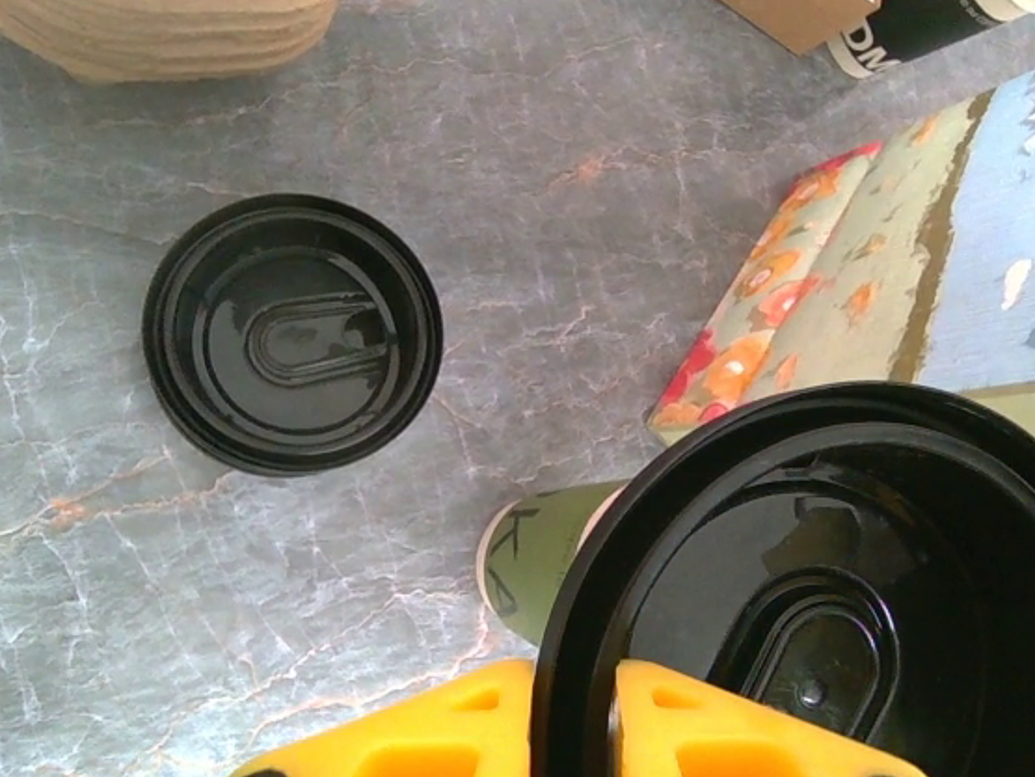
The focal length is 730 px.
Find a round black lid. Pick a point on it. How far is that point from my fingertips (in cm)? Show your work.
Where the fingertips would meet: pixel (573, 696), depth ≈ 9.4 cm
Round black lid: pixel (295, 315), depth ≈ 24.2 cm
Forward = object depth − fingertip depth = 24.2 − 9.4 = 14.8 cm
Right of the fingertips ≈ -9.0 cm
Down from the fingertips ≈ -7.1 cm
Total distance = √(forward² + right² + down²) = √(14.8² + (-9.0)² + (-7.1)²) = 18.7 cm
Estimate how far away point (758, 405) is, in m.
0.09
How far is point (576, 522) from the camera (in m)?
0.25
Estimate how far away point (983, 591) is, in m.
0.12
